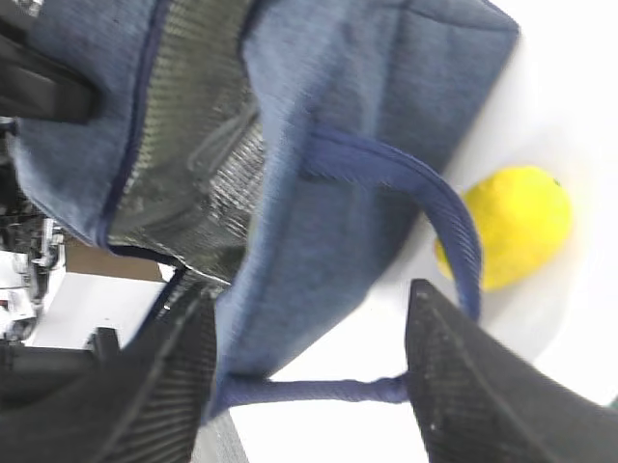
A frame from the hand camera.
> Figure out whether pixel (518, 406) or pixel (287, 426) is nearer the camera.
Pixel (518, 406)
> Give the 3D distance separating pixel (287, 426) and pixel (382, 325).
0.133 m
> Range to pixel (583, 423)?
0.063 m
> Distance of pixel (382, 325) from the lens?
0.343 m
